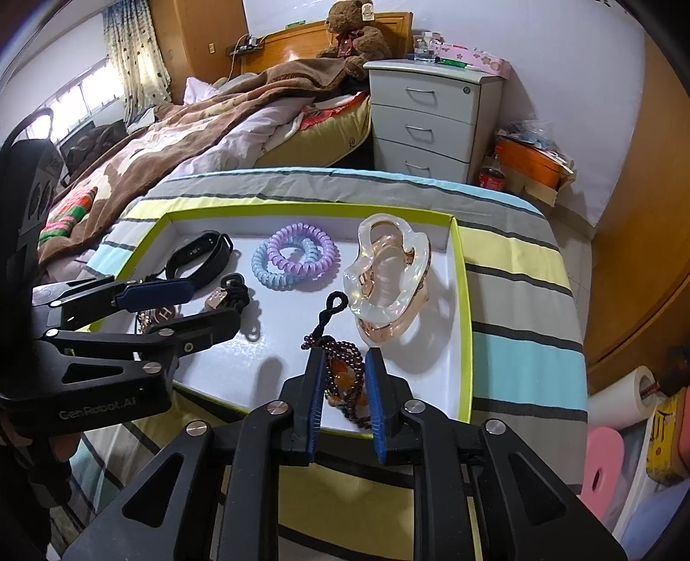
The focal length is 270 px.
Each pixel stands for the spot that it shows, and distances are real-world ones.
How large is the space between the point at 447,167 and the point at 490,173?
0.169m

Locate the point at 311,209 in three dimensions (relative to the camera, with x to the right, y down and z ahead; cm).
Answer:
(-2.5, -6.3, 20.0)

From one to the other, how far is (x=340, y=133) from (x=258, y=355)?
862 millimetres

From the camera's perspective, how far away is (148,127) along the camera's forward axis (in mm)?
1189

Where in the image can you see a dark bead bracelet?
(342, 375)

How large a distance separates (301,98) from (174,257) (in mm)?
811

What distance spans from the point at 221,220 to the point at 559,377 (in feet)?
0.985

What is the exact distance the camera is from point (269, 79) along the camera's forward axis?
853mm

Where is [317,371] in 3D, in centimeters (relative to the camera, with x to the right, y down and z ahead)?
(-1.0, 3.1, 9.7)

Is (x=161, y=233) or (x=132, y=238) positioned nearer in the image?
(x=161, y=233)

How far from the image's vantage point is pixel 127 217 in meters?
0.312

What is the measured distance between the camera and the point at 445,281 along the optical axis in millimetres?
181

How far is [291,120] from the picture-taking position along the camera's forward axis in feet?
2.357

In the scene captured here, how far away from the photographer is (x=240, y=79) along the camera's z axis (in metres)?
1.264

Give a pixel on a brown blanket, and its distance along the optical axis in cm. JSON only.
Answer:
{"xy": [180, 142], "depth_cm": 68.4}

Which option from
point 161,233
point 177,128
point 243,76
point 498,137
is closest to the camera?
point 161,233

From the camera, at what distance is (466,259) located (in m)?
0.192

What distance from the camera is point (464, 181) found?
0.789m

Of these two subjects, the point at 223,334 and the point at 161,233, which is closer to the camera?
the point at 223,334
